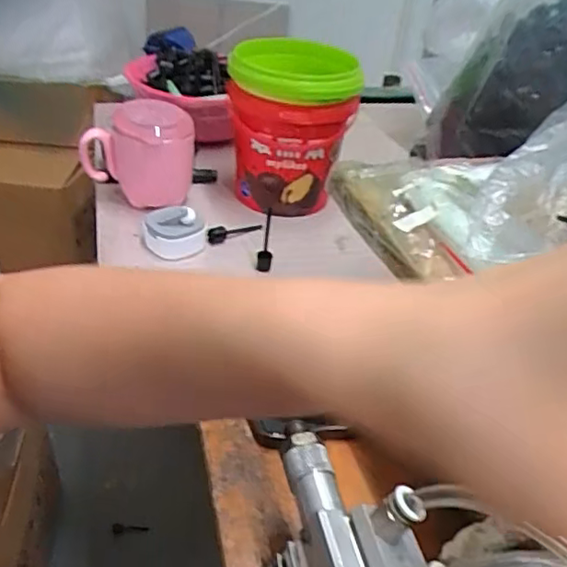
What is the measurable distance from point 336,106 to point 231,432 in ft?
1.04

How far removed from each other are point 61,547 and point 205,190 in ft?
2.60

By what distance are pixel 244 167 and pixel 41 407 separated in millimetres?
403

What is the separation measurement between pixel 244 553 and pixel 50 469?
0.76m

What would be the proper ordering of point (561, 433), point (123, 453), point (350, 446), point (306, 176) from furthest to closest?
point (123, 453) > point (306, 176) > point (350, 446) > point (561, 433)

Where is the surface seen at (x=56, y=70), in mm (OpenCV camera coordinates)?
(-676, -635, 1728)

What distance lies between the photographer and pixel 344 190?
0.40 m

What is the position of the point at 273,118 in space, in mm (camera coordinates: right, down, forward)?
(-9, -154, 539)

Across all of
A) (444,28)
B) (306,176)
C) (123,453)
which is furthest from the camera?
(123,453)

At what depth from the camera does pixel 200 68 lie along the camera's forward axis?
2.340 ft

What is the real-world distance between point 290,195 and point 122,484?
75.4 cm

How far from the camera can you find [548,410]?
4.04 inches

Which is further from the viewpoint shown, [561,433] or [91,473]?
[91,473]

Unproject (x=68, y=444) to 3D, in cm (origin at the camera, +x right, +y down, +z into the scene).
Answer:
(-42.5, 31.7, 114.6)

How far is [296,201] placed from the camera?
604 millimetres

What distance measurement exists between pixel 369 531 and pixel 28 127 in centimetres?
117.3

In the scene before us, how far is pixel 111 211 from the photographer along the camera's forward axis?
624 millimetres

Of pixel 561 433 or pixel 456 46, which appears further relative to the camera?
pixel 456 46

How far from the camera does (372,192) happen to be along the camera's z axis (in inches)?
15.15

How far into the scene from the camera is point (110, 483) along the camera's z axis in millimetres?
1102

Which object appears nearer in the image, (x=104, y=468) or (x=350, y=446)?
(x=350, y=446)

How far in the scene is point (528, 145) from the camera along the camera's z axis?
262mm

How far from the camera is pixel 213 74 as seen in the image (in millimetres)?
700
